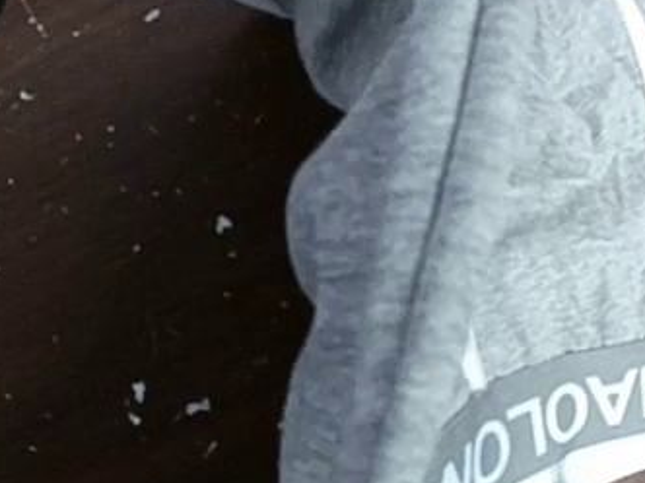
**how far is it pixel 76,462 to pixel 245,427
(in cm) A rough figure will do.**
I'd say 5cm.

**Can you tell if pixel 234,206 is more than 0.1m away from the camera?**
yes

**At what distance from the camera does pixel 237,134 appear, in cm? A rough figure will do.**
It's 19cm away.

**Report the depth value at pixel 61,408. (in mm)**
Approximately 156mm.

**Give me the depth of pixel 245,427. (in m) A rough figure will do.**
Somewhere near 0.17m.

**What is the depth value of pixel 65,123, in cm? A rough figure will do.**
Around 17cm.

